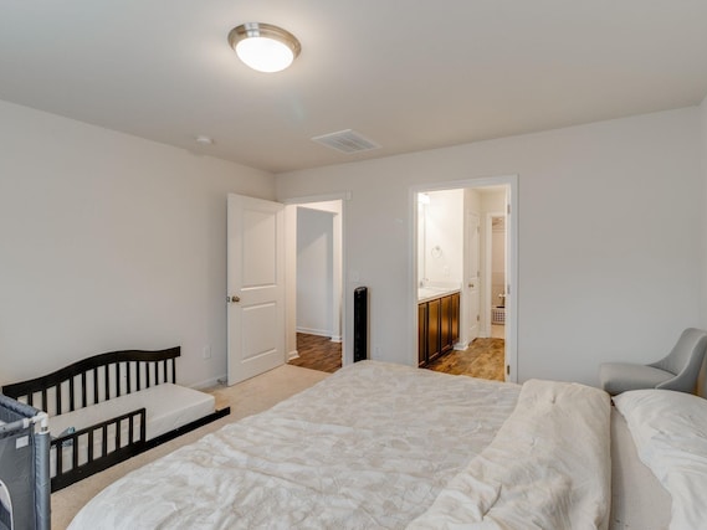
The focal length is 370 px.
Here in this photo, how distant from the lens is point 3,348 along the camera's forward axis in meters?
2.52

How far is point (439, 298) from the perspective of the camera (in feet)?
15.6

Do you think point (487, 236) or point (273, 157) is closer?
point (273, 157)

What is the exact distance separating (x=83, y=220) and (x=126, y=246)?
0.38 metres

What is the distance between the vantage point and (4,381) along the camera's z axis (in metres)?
2.53

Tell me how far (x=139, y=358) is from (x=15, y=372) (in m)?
0.82

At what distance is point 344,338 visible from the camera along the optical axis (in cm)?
428

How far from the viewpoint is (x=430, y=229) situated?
587 cm

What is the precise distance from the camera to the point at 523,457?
1.27 meters

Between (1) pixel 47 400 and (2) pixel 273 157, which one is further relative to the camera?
(2) pixel 273 157

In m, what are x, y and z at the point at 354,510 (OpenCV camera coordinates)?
(0.00, 0.74, 1.11)

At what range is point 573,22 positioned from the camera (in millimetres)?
1679

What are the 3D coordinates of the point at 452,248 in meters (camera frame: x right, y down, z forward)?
(1.50, -0.24, 5.57)

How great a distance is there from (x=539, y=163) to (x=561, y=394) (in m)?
2.11

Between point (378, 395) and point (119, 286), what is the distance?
8.19ft

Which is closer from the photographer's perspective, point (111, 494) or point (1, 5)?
point (111, 494)

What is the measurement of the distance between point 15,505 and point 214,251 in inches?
108

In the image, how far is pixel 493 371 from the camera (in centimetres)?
435

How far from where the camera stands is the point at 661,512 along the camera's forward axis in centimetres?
114

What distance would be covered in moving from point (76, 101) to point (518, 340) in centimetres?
390

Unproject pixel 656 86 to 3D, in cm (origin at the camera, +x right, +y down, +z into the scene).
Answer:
(191, -113, 232)

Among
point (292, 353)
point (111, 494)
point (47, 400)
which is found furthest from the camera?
point (292, 353)

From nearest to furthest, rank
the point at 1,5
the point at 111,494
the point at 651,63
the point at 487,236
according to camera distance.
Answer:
the point at 111,494 → the point at 1,5 → the point at 651,63 → the point at 487,236
